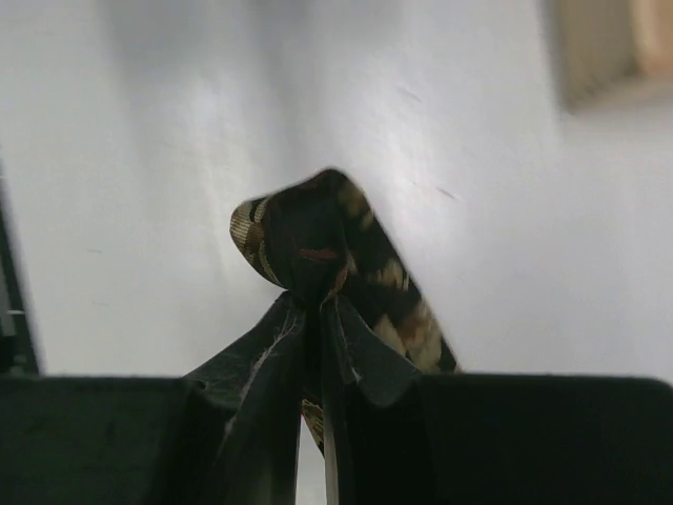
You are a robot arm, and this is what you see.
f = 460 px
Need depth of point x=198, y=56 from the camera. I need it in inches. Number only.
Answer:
7.6
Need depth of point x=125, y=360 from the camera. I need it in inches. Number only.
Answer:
8.0
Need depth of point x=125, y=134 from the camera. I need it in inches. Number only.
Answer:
7.8
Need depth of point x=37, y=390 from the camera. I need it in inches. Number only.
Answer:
1.3
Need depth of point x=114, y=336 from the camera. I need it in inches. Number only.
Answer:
8.0
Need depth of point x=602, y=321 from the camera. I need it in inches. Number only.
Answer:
7.6
